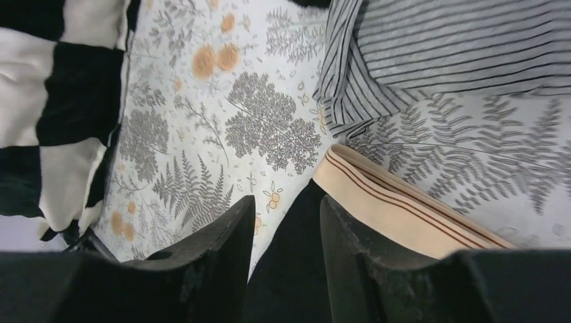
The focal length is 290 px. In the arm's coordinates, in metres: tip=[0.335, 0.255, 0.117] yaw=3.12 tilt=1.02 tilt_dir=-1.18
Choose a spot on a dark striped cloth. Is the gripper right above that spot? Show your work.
Dark striped cloth: pixel (413, 48)
Where the gripper would land: (351, 190)
Offset right in the picture ~ 0.047 m
Offset up in the picture ~ 0.097 m
Picture right, in the arm's axes = (cos(yaw), sin(yaw)) = (cos(3.12), sin(3.12)) = (-1.000, 0.022)
Picture up, in the arm's axes = (-sin(yaw), cos(yaw)) = (-0.022, -1.000)
Move = offset right * picture right + offset up * picture up = 0.047 * (-1.000, 0.022) + 0.097 * (-0.022, -1.000) = (-0.049, -0.096) m
Goal = tip + move = (0.335, 0.255) + (-0.049, -0.096) = (0.286, 0.159) m
Length of the move = sqrt((-0.049)**2 + (-0.096)**2) = 0.108 m
Lined up (within 0.02 m)? 0.108 >= 0.02, so no
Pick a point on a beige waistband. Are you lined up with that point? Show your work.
Beige waistband: pixel (409, 217)
Where the gripper would land: (351, 190)
Offset right in the picture ~ 0.041 m
Offset up in the picture ~ -0.017 m
Picture right, in the arm's axes = (cos(yaw), sin(yaw)) = (cos(3.12), sin(3.12)) = (-1.000, 0.022)
Picture up, in the arm's axes = (-sin(yaw), cos(yaw)) = (-0.022, -1.000)
Move = offset right * picture right + offset up * picture up = 0.041 * (-1.000, 0.022) + (-0.017) * (-0.022, -1.000) = (-0.041, 0.018) m
Goal = tip + move = (0.335, 0.255) + (-0.041, 0.018) = (0.294, 0.273) m
Length of the move = sqrt((-0.041)**2 + 0.018**2) = 0.045 m
Lined up (within 0.02 m)? 0.045 >= 0.02, so no
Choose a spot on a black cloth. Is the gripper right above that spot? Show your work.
Black cloth: pixel (286, 289)
Where the gripper would land: (351, 190)
Offset right in the picture ~ -0.063 m
Offset up in the picture ~ -0.090 m
Picture right, in the arm's axes = (cos(yaw), sin(yaw)) = (cos(3.12), sin(3.12)) = (-1.000, 0.022)
Picture up, in the arm's axes = (-sin(yaw), cos(yaw)) = (-0.022, -1.000)
Move = offset right * picture right + offset up * picture up = -0.063 * (-1.000, 0.022) + (-0.090) * (-0.022, -1.000) = (0.065, 0.089) m
Goal = tip + move = (0.335, 0.255) + (0.065, 0.089) = (0.400, 0.344) m
Length of the move = sqrt(0.065**2 + 0.089**2) = 0.110 m
Lined up (within 0.02 m)? 0.110 >= 0.02, so no
